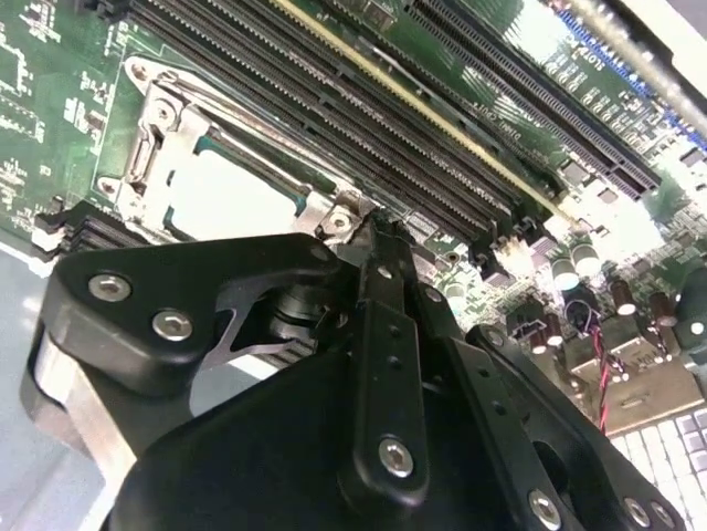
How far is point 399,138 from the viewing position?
140mm

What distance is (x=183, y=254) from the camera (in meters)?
0.086

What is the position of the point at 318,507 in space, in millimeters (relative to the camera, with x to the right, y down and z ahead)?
(-4, 32, 58)

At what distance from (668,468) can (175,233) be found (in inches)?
7.68

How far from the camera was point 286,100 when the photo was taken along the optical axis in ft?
0.445

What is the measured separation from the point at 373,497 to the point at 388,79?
110 mm

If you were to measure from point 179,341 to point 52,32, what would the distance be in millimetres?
129

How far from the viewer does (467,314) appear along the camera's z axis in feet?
0.616

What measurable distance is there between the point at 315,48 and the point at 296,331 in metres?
0.079

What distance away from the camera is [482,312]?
185 millimetres

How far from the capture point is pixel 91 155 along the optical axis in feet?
0.548

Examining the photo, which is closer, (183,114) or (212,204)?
(183,114)

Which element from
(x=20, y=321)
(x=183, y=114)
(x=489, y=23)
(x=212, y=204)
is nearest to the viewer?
(x=489, y=23)

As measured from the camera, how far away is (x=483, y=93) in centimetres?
12.7

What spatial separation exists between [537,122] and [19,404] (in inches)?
8.51

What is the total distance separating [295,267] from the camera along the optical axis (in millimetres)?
103

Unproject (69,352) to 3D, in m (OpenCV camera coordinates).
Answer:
(-0.044, 0.014, 0.068)

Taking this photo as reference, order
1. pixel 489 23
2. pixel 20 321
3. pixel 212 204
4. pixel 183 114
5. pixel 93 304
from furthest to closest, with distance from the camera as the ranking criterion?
pixel 20 321, pixel 212 204, pixel 183 114, pixel 489 23, pixel 93 304

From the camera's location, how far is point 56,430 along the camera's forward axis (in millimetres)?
77

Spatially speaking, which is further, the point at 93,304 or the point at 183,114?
the point at 183,114

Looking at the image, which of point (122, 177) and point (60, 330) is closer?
point (60, 330)

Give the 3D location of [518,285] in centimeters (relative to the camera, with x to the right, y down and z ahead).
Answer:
(6.6, 0.9, 17.2)

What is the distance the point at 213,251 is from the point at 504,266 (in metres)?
0.097
